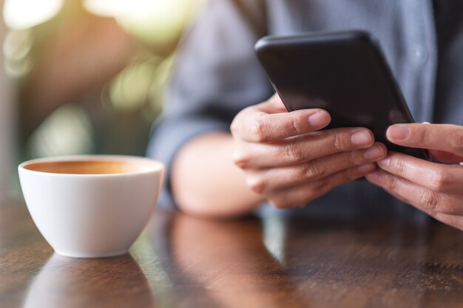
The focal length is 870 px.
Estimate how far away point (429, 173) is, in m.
0.568
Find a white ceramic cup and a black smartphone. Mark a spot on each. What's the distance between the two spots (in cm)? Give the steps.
White ceramic cup: pixel (90, 201), depth ≈ 55.5 cm
Black smartphone: pixel (338, 80), depth ≈ 53.0 cm
Offset across the image ≈ 17.1 cm
Depth offset = 55.5 - 53.0 = 2.5 cm
Straight-line distance = √(offset across the image² + depth offset²) = √(17.1² + 2.5²) = 17.3 cm
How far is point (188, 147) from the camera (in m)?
0.792
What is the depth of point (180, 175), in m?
0.779
